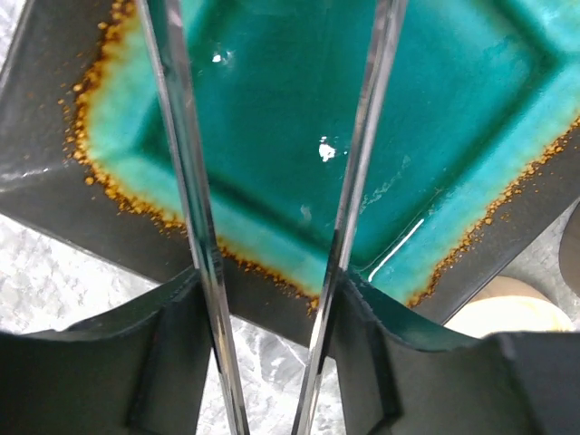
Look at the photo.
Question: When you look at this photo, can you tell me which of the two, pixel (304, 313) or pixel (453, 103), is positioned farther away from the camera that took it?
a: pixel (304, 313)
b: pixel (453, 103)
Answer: a

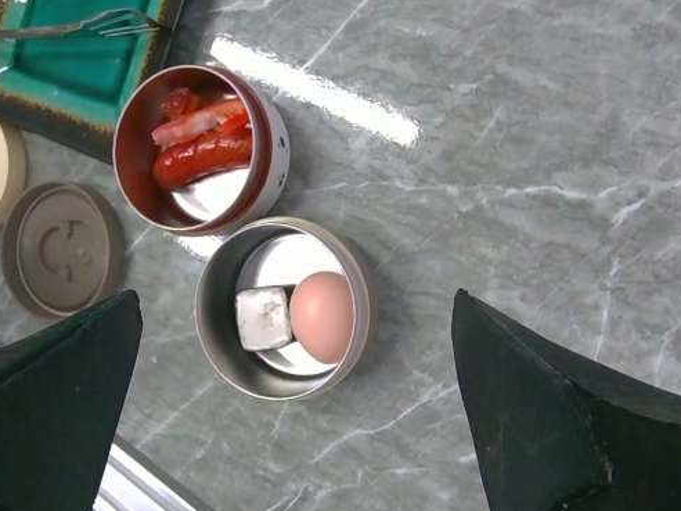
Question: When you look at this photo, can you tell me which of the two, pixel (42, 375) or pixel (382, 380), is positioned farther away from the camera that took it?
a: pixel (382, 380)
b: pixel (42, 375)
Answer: a

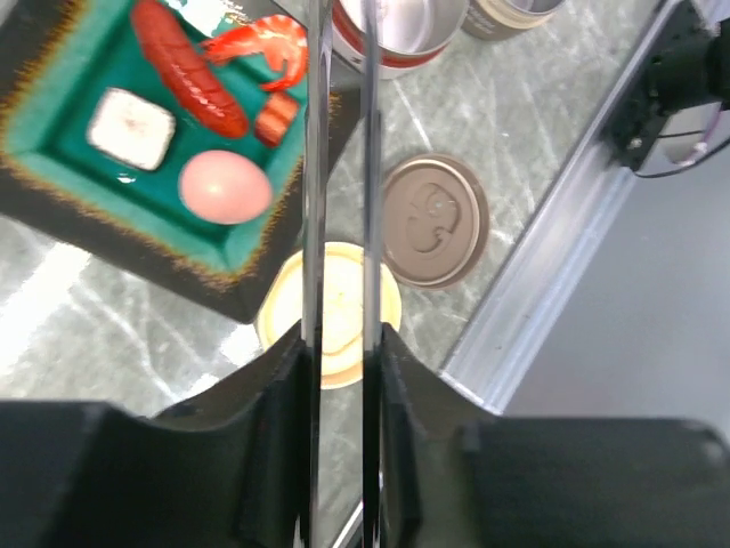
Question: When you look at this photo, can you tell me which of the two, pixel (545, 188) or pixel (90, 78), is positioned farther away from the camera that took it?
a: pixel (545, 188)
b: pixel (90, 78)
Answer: a

